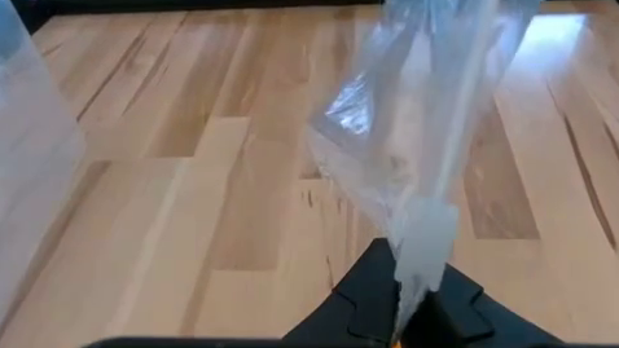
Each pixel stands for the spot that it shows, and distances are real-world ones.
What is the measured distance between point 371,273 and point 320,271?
0.20m

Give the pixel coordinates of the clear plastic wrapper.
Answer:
[435, 104]

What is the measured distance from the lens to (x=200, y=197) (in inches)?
13.09

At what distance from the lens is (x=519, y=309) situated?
236mm

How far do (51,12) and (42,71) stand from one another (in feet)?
1.03

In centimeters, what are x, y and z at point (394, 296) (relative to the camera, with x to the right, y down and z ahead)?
(1.6, 2.3, 7.7)

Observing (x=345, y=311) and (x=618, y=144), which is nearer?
(x=345, y=311)

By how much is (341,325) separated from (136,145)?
1.184 feet

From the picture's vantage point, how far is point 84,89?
1.501ft

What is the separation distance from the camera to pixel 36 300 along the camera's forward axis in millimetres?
286

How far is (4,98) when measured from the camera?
32.8 centimetres

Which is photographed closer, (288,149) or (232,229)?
(232,229)

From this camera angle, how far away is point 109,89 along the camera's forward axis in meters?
0.45

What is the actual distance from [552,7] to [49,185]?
1.810ft

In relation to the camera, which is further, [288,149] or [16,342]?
[288,149]

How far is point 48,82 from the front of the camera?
14.16 inches

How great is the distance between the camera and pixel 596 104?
0.35m

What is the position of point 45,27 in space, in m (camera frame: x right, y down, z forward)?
(-0.340, -0.189, 0.574)
